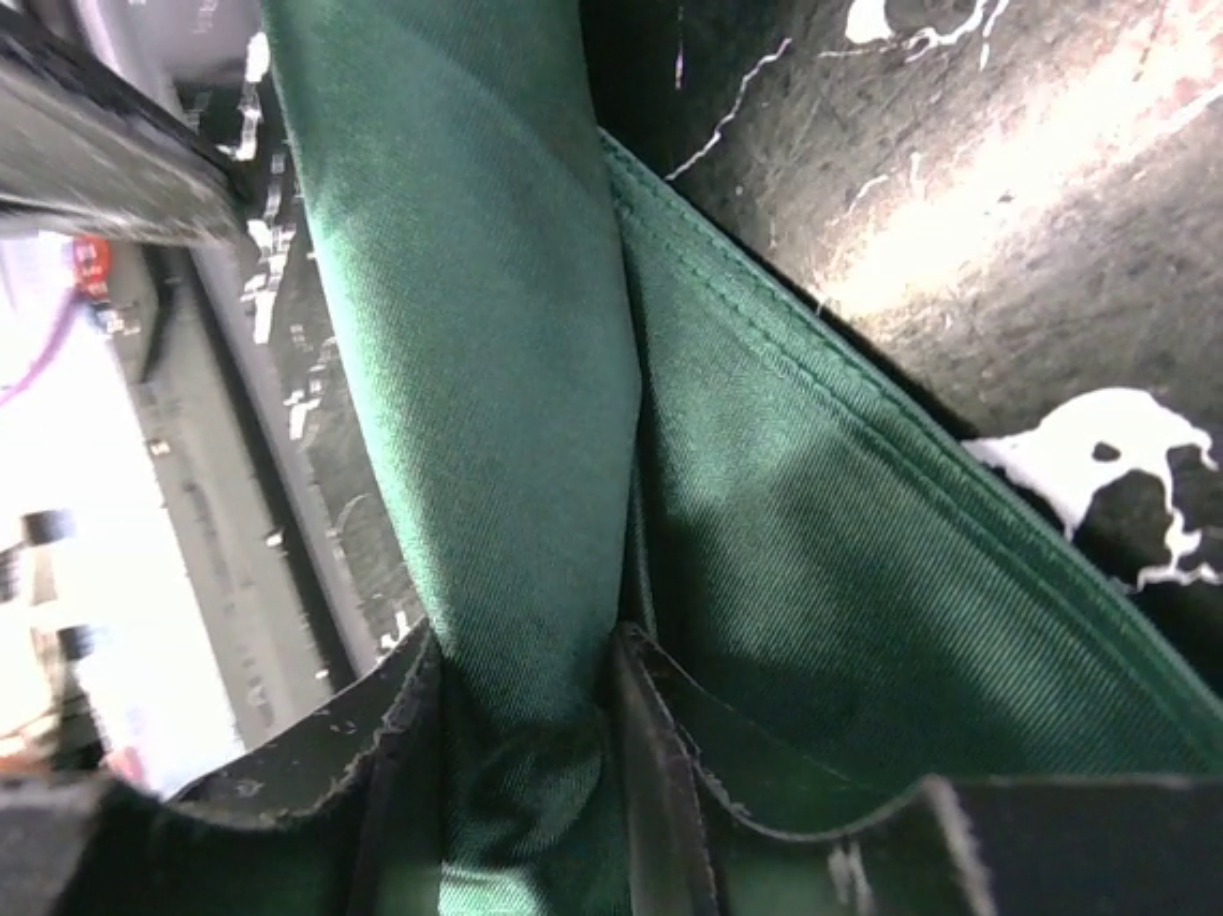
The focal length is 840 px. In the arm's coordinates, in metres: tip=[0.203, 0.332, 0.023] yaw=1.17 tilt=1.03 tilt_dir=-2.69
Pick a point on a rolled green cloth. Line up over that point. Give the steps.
Rolled green cloth: pixel (494, 430)
Spot straight below the gripper: (600, 612)
Gap right in the picture ≈ 0.011 m (measured parallel to the ground, though from here the point appears left of the landing spot)
Gap up in the picture ≈ 0.039 m
Picture right, in the arm's axes = (cos(yaw), sin(yaw)) = (cos(1.17), sin(1.17)) = (0.390, 0.921)
Picture up, in the arm's axes = (-sin(yaw), cos(yaw)) = (-0.921, 0.390)
Move = gap right · picture right + gap up · picture up = 0.011 · (0.390, 0.921) + 0.039 · (-0.921, 0.390) = (-0.032, 0.025) m
New position = tip + move = (0.203, 0.332) + (-0.032, 0.025) = (0.171, 0.357) m
Distance to move = √((-0.032)² + 0.025²) = 0.041 m
Lined up before the move (within 0.02 m)? 0.041 ≥ 0.02, so no
